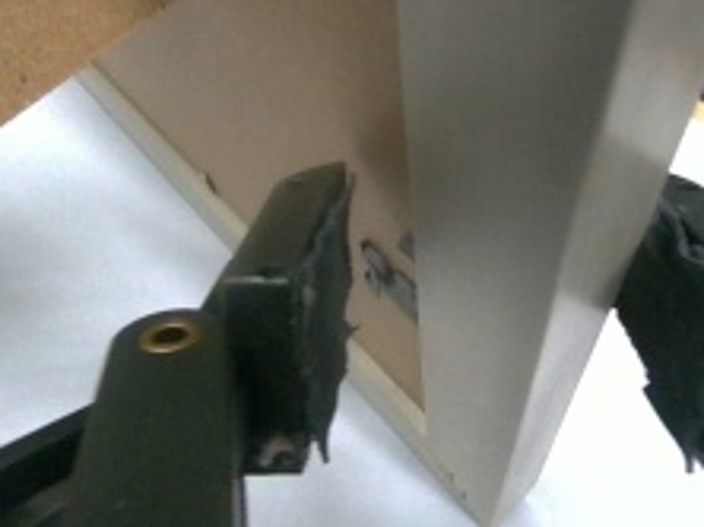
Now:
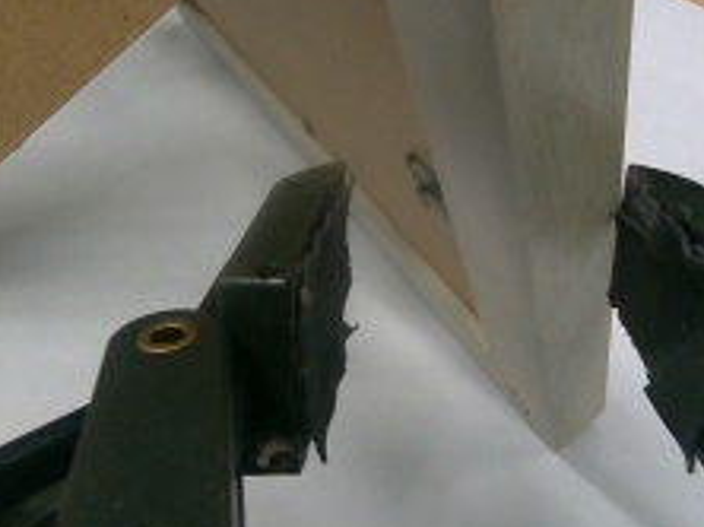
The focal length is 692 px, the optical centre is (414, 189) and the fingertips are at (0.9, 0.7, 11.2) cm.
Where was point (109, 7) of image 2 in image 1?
[1, 66]
